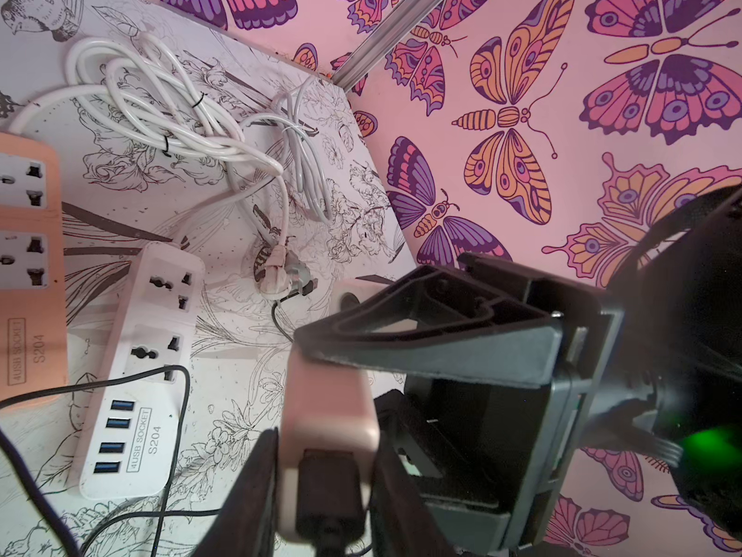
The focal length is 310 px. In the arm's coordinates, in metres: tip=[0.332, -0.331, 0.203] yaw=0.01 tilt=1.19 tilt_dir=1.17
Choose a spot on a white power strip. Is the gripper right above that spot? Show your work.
White power strip: at (127, 443)
Going straight down, the gripper lands at: (141, 465)
Offset right in the image ≈ -0.012 m
Offset up in the image ≈ 0.011 m
Image right, in the arm's axes = (cos(yaw), sin(yaw)) = (cos(0.01), sin(0.01)) = (1.000, 0.010)
Image up, in the arm's axes = (-sin(yaw), cos(yaw)) = (-0.010, 1.000)
Move = offset right × image right + offset up × image up = -0.012 × (1.000, 0.010) + 0.011 × (-0.010, 1.000) = (-0.012, 0.011) m
New position = tip + move = (0.332, -0.331) + (-0.012, 0.011) = (0.320, -0.320) m
Distance to move = √((-0.012)² + 0.011²) = 0.016 m
Lined up (within 0.02 m)? 0.016 < 0.02, so yes
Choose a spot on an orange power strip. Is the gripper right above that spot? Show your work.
Orange power strip: at (5, 287)
Going straight down, the gripper lands at: (141, 465)
Offset right in the image ≈ -0.095 m
Offset up in the image ≈ 0.079 m
Image right, in the arm's axes = (cos(yaw), sin(yaw)) = (cos(0.01), sin(0.01)) = (1.000, 0.010)
Image up, in the arm's axes = (-sin(yaw), cos(yaw)) = (-0.010, 1.000)
Move = offset right × image right + offset up × image up = -0.095 × (1.000, 0.010) + 0.079 × (-0.010, 1.000) = (-0.096, 0.078) m
New position = tip + move = (0.332, -0.331) + (-0.096, 0.078) = (0.236, -0.253) m
Distance to move = √((-0.096)² + 0.078²) = 0.124 m
Lined up (within 0.02 m)? 0.124 ≥ 0.02, so no
